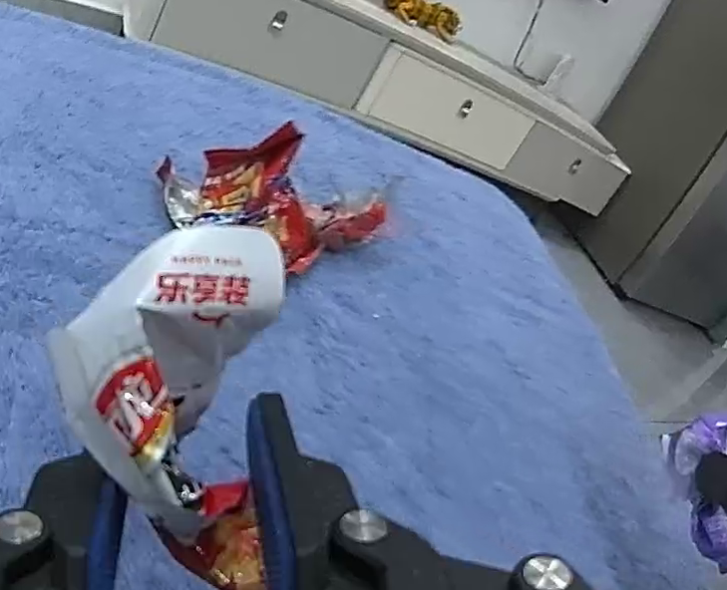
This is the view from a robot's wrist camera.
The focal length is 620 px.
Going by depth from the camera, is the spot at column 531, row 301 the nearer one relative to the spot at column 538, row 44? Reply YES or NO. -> YES
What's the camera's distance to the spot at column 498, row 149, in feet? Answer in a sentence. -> The range from the camera to the spot at column 498, row 149 is 6.3 ft.
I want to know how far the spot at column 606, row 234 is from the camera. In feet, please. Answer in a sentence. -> The spot at column 606, row 234 appears at a camera distance of 7.5 ft.
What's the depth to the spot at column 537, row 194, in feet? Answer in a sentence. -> Along the camera's viewing axis, the spot at column 537, row 194 is 7.0 ft out.
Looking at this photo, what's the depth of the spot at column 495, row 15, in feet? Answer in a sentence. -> The picture puts the spot at column 495, row 15 at a depth of 6.2 ft.
